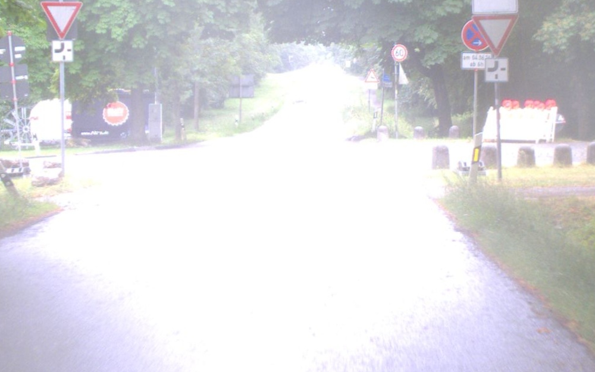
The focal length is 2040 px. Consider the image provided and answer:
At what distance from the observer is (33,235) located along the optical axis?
23.4 meters

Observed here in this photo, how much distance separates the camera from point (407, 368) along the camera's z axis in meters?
11.7

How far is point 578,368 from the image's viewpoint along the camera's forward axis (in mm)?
11820

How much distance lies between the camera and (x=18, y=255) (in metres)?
20.4

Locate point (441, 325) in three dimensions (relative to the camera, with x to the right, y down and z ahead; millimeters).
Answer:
(988, 952, 14000)

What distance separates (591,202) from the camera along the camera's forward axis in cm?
3172

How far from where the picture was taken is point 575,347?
13.1 m

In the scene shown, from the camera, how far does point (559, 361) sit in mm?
12205

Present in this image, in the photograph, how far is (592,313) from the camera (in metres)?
15.0

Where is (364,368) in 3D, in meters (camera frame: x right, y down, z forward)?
(0.38, 1.04, 11.68)

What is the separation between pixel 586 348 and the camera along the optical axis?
13043mm
